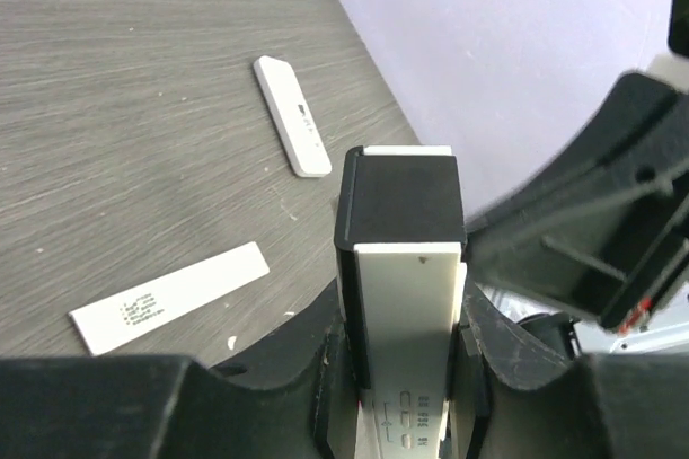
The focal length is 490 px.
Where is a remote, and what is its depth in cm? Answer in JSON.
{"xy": [290, 112], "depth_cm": 49.2}
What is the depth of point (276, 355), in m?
0.08
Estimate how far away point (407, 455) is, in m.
0.14
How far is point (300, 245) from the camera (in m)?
0.45
